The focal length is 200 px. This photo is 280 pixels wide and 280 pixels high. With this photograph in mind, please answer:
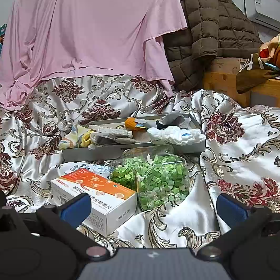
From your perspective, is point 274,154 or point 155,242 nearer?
point 155,242

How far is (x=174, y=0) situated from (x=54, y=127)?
2.928ft

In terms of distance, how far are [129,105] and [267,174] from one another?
0.612 meters

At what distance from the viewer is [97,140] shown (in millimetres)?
446

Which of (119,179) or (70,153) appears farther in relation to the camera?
(70,153)

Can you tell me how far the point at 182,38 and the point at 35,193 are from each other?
96.9cm

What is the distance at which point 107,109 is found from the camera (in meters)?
0.774

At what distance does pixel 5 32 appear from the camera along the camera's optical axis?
982mm

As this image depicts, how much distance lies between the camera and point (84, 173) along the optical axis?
1.138 ft

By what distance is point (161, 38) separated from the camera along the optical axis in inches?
37.78

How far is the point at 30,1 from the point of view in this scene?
975mm

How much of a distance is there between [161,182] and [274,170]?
0.236 meters

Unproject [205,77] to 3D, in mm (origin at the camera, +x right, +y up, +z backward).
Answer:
(324, 316, -904)

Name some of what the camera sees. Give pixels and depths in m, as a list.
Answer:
- grey tray (92, 153): 0.467 m

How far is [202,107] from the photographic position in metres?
0.670

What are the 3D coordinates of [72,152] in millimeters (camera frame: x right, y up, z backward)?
(-170, -29, -469)

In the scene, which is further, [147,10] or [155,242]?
[147,10]

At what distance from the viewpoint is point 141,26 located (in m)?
1.149
